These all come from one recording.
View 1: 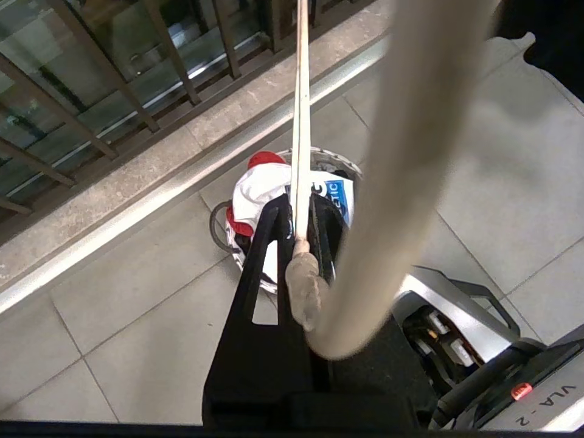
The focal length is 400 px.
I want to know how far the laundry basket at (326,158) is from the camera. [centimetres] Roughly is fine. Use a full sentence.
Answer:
The laundry basket at (326,158) lies at roughly 103 cm from the camera.
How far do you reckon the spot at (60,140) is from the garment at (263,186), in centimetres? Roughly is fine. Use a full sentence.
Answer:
Taking depth into account, the spot at (60,140) and the garment at (263,186) are 50 cm apart.
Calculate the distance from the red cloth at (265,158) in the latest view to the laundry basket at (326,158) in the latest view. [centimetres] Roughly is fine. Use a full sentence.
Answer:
The distance of the red cloth at (265,158) in the latest view from the laundry basket at (326,158) in the latest view is about 17 cm.
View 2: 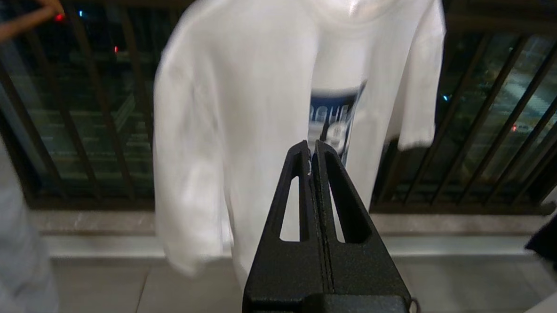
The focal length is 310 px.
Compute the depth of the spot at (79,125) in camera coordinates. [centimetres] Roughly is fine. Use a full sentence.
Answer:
From where the picture was taken, the spot at (79,125) is about 110 cm away.
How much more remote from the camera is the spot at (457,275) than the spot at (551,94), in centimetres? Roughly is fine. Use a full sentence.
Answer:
Compared with the spot at (551,94), the spot at (457,275) is farther from the lens by 40 cm.
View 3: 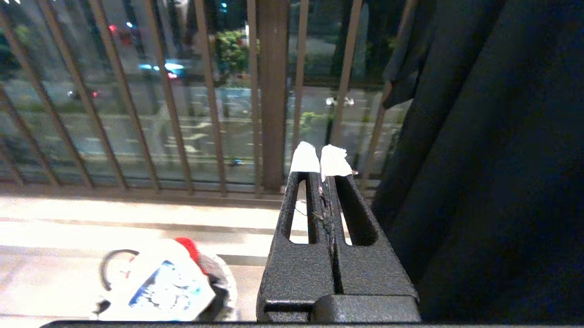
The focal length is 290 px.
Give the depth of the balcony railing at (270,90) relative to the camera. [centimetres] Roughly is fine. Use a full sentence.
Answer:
The camera's distance to the balcony railing at (270,90) comes out to 88 cm.
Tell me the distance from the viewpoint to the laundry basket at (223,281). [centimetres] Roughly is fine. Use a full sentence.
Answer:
The laundry basket at (223,281) is at a depth of 85 cm.
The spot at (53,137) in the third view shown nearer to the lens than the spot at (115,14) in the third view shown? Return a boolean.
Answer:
False
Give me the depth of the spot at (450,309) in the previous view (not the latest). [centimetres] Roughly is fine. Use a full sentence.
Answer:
The spot at (450,309) in the previous view (not the latest) appears at a camera distance of 134 cm.
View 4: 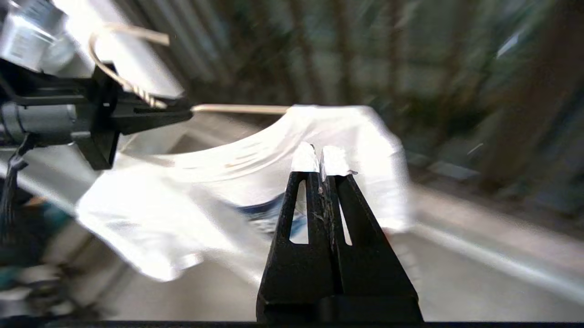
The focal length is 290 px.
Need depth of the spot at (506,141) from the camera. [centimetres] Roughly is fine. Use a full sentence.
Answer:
Seen from the camera, the spot at (506,141) lies at a depth of 74 cm.
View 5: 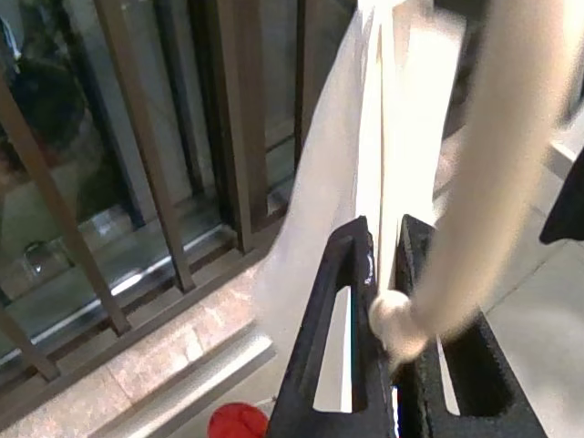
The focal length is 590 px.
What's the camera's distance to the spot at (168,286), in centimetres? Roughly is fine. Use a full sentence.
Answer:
Looking through the camera, the spot at (168,286) is about 109 cm away.
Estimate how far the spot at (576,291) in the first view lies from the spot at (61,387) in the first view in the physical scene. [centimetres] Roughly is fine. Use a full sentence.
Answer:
distance from the spot at (61,387) in the first view to the spot at (576,291) in the first view is roughly 164 cm
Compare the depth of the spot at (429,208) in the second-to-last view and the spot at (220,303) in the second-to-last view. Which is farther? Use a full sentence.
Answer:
Checking the spot at (429,208) in the second-to-last view against the spot at (220,303) in the second-to-last view, the farther from the camera turns out to be the spot at (220,303) in the second-to-last view.
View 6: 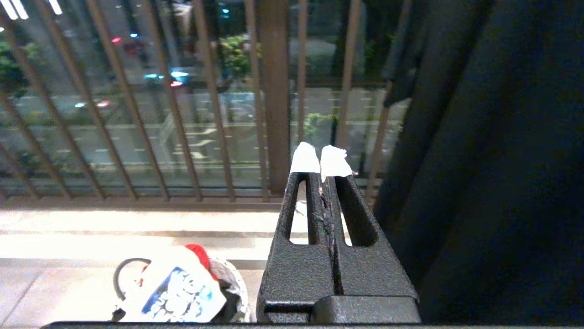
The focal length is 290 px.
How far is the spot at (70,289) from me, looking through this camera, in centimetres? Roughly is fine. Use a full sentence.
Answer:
Seen from the camera, the spot at (70,289) lies at a depth of 118 cm.
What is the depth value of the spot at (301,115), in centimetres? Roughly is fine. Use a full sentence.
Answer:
The spot at (301,115) lies at roughly 94 cm from the camera.
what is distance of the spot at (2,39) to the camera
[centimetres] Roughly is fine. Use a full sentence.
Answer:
The picture puts the spot at (2,39) at a depth of 82 cm.
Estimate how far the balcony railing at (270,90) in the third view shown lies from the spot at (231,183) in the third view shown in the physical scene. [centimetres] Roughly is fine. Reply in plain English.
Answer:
Straight-line distance, the spot at (231,183) in the third view shown to the balcony railing at (270,90) in the third view shown: 45 cm.
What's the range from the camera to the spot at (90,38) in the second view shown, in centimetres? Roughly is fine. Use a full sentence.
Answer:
Relative to the camera, the spot at (90,38) in the second view shown sits at a depth of 89 cm.
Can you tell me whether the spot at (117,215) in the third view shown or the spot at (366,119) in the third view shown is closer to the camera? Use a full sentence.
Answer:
Between the spot at (366,119) in the third view shown and the spot at (117,215) in the third view shown, the nearer to the camera turns out to be the spot at (366,119) in the third view shown.
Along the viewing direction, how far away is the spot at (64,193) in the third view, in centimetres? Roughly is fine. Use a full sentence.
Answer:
The estimated depth of the spot at (64,193) in the third view from the camera is 120 cm.
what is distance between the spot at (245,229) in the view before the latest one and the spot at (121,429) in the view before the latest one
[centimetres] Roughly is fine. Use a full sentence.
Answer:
The Euclidean distance from the spot at (245,229) in the view before the latest one to the spot at (121,429) in the view before the latest one measures 45 cm.
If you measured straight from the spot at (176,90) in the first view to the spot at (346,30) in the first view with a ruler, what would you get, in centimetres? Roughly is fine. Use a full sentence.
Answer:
In the real scene, the spot at (176,90) in the first view and the spot at (346,30) in the first view are separated by 53 cm, point to point.
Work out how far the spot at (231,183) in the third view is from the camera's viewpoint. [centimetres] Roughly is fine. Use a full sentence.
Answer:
The spot at (231,183) in the third view has a depth from the camera of 117 cm.
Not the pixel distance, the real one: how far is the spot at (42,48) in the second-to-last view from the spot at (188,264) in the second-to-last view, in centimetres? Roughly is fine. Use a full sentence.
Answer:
The direct distance between the spot at (42,48) in the second-to-last view and the spot at (188,264) in the second-to-last view works out to 48 cm.
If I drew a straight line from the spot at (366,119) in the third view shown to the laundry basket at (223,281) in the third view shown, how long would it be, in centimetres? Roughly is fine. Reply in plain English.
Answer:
Straight-line distance, the spot at (366,119) in the third view shown to the laundry basket at (223,281) in the third view shown: 66 cm.
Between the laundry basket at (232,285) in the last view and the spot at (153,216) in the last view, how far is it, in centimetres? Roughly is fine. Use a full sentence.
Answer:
The distance separating the spot at (153,216) in the last view and the laundry basket at (232,285) in the last view is roughly 51 cm.
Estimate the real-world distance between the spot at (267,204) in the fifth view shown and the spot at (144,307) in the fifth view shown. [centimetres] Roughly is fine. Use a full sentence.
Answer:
The spot at (144,307) in the fifth view shown lies at a distance from the spot at (267,204) in the fifth view shown of about 29 cm.
